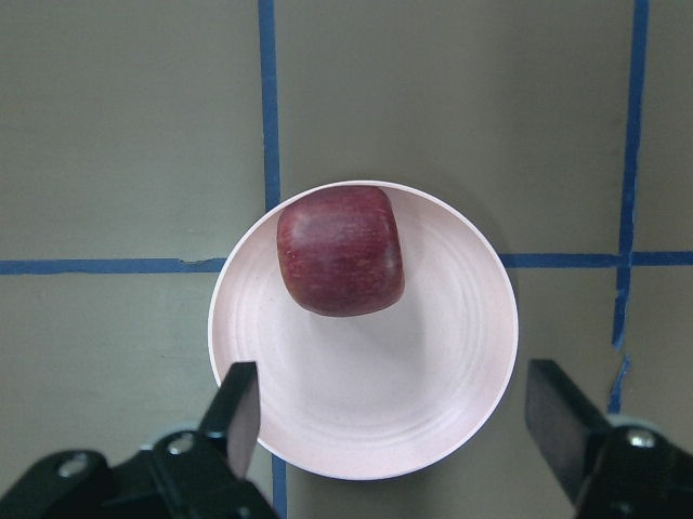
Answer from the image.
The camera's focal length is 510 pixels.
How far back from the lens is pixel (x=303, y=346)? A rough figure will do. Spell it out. three hundred forty-two millimetres
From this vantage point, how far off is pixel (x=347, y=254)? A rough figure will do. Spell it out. two hundred fifty-eight millimetres
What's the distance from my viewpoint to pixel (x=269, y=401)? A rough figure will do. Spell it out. three hundred forty-one millimetres
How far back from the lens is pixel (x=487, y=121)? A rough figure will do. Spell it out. three hundred thirty-one millimetres
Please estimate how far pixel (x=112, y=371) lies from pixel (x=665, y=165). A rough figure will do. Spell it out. four hundred millimetres
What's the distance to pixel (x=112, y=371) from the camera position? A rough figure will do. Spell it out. three hundred forty-nine millimetres
